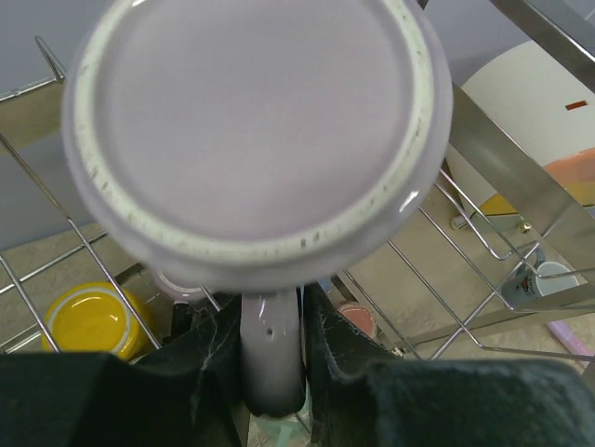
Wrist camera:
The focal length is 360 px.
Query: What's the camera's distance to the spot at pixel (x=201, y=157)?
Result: 8.3 cm.
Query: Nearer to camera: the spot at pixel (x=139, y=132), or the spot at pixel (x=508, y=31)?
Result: The spot at pixel (x=139, y=132).
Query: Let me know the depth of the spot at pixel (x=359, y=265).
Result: 54.3 cm.
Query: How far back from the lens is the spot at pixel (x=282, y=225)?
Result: 7.7 cm.
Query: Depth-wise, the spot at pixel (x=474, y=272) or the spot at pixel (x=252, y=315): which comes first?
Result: The spot at pixel (x=252, y=315).
